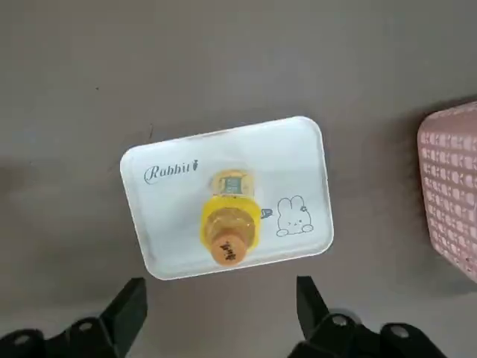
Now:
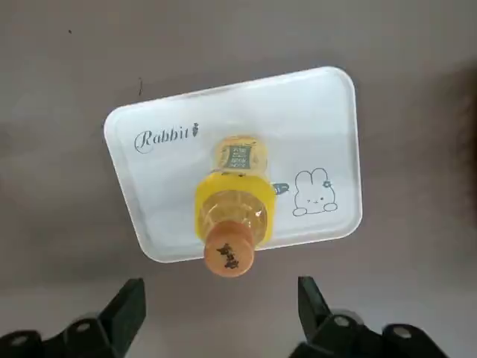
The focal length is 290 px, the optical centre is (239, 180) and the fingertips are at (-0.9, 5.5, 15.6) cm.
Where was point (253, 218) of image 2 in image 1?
[245, 228]
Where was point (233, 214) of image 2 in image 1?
[230, 224]
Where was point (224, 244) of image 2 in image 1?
[225, 242]
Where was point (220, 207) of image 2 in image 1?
[220, 220]
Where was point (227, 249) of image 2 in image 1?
[227, 246]
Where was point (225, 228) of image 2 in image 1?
[225, 231]
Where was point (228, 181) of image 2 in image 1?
[225, 201]
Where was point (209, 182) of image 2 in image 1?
[210, 202]
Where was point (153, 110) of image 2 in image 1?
[161, 149]
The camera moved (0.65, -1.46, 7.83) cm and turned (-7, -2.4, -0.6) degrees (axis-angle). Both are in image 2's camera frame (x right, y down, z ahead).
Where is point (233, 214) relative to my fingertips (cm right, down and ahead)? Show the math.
In image 1: (230, 224)
Lens distortion: small
Without the rotation = (230, 224) rotated by (7, 2.4, 0.6) degrees = (242, 188)
Shift in y = 188 − 214 = -26 px
Pixels from centre = 188 − 180 = 8 px
Depth = (focal length × move down − pixels from centre × move ahead) ÷ shift = (290 × (-1.46) − 8 × 7.83) ÷ (-26) = (-423.4 − 62.64) ÷ (-26) = -486.04 ÷ (-26) = 18.7 cm
Right of the camera = (x − centre x) × depth ÷ focal length = (233 − 239) × 18.7 ÷ 290 = -0.4 cm
Down from the camera = (y − centre y) × depth ÷ focal length = (214 − 180) × 18.7 ÷ 290 = 2.2 cm
Offset = (right, down, depth) − fingertips = (-0.4, 2.2, 18.7) − (-0.9, 5.5, 15.6) = (0.5, -3.3, 3.1) cm
Between the fingers? no
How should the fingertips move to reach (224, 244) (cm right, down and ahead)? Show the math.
In image 1: (225, 242)
Lens distortion: small
Without the rotation = (225, 242) rotated by (7, 2.4, 0.6) degrees = (237, 206)
Shift in y = 206 − 244 = -38 px
Pixels from centre = 206 − 180 = 26 px
Depth = (focal length × move down − pixels from centre × move ahead) ÷ shift = (290 × (-1.46) − 26 × 7.83) ÷ (-38) = (-423.4 − 203.58) ÷ (-38) = -626.98 ÷ (-38) = 16.5 cm
Right of the camera = (x − centre x) × depth ÷ focal length = (224 − 239) × 16.5 ÷ 290 = -0.9 cm
Down from the camera = (y − centre y) × depth ÷ focal length = (244 − 180) × 16.5 ÷ 290 = 3.6 cm
Offset = (right, down, depth) − fingertips = (-0.9, 3.6, 16.5) − (-0.9, 5.5, 15.6) = (0.0, -1.9, 0.9) cm
Between the fingers? maybe
